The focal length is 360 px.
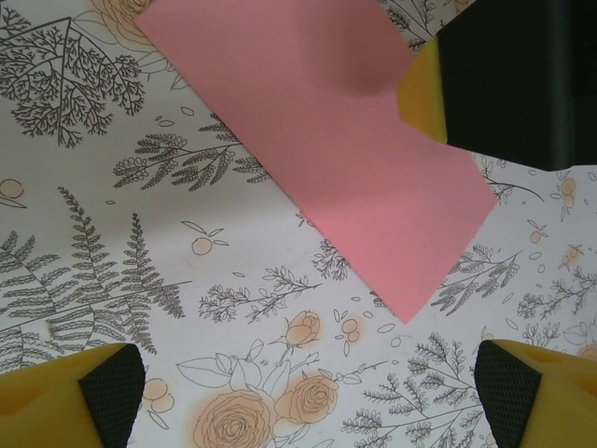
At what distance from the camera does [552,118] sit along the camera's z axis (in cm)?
10.0

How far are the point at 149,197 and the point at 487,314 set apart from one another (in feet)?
0.675

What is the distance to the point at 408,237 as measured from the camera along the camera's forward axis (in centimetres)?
19.9

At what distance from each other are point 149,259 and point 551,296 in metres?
0.255

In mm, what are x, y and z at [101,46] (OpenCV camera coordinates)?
(-78, -70, 140)

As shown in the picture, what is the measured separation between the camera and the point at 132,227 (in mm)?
151

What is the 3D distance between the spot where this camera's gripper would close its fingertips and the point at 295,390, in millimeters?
104

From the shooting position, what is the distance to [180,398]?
16.4 cm

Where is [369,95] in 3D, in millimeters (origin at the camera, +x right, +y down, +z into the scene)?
(34, -65, 183)

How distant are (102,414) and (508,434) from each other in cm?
8.9

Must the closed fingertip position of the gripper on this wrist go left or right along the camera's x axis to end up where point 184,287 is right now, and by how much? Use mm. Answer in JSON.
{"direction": "left", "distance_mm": 54}

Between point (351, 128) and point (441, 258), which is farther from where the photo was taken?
point (441, 258)

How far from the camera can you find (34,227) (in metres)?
0.138

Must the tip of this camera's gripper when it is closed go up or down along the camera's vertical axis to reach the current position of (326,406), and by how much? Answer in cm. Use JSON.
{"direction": "down", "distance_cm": 6.2}

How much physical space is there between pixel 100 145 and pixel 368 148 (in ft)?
0.400

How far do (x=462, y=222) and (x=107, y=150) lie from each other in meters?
0.186

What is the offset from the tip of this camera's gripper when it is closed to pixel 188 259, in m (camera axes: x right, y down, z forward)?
(-0.051, -0.019, 0.066)

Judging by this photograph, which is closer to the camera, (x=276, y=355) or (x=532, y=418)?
(x=532, y=418)

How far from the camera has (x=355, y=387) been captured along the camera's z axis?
197mm

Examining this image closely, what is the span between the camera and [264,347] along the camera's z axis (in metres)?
0.176

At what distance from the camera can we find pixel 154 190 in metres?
0.152

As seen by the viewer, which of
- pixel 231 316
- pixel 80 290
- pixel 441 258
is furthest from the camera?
pixel 441 258

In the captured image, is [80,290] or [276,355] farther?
[276,355]

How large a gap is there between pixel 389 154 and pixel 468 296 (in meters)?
0.102

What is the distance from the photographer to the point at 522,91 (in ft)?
0.337

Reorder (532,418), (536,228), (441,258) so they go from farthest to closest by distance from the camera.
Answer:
(536,228) → (441,258) → (532,418)

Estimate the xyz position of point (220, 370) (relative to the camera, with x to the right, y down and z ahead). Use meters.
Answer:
(-0.038, 0.068, 0.170)
